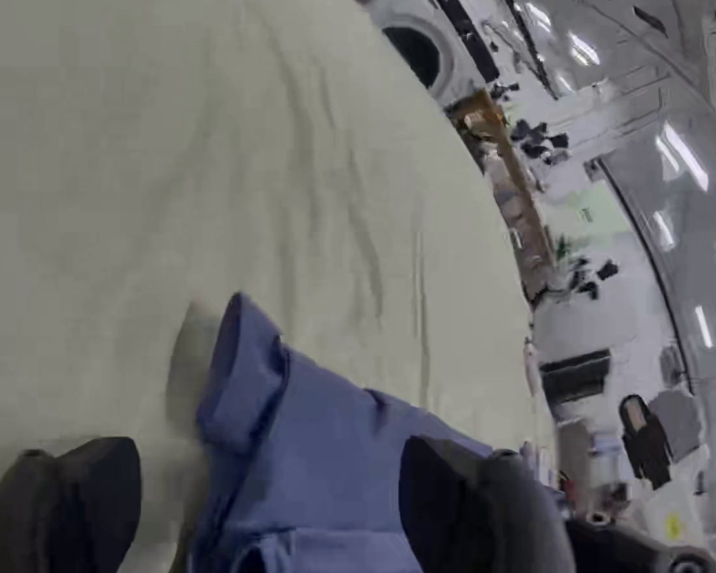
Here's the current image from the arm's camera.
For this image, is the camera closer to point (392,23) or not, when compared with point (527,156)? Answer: Yep
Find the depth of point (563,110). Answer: 5.97 metres
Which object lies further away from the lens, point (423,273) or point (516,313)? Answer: Point (516,313)
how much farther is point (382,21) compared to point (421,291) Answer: 0.88 metres
